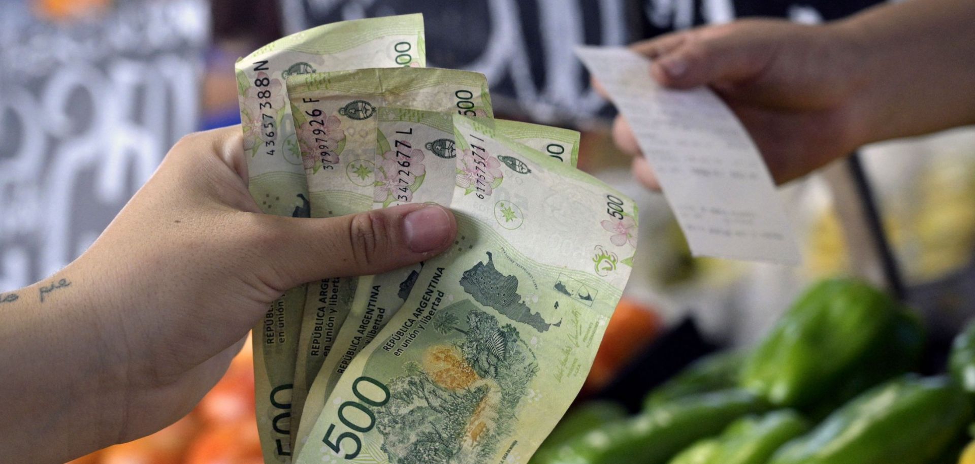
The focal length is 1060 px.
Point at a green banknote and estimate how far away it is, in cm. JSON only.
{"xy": [354, 170], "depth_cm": 34.5}
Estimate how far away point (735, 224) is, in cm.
43.3
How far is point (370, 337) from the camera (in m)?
0.346
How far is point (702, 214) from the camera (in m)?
0.429
